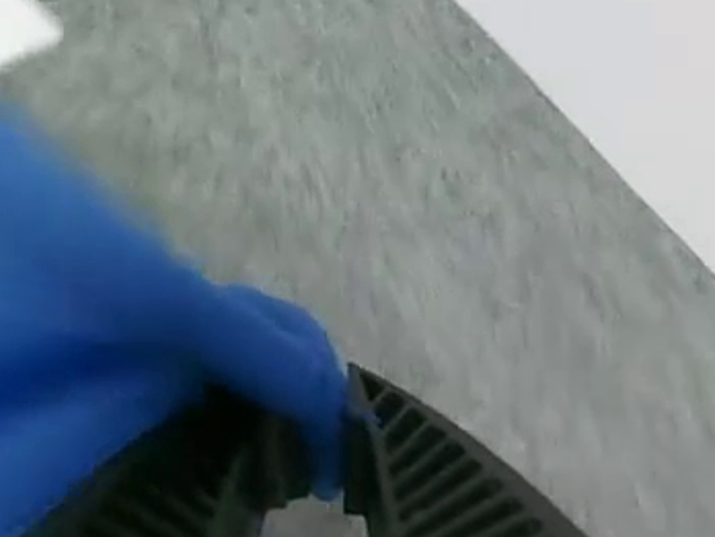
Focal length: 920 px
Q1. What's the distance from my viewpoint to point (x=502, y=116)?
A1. 359 mm.

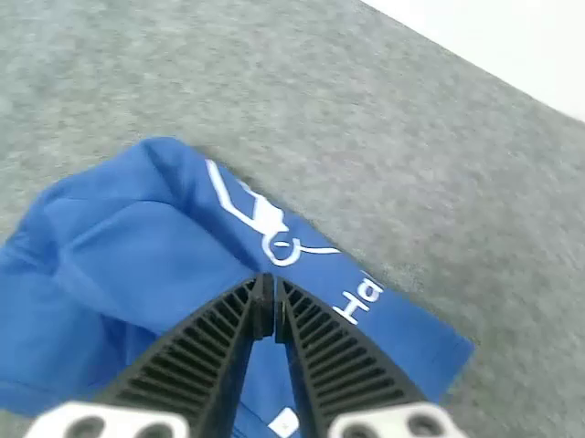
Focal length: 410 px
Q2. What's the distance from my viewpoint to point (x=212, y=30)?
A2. 343 mm.

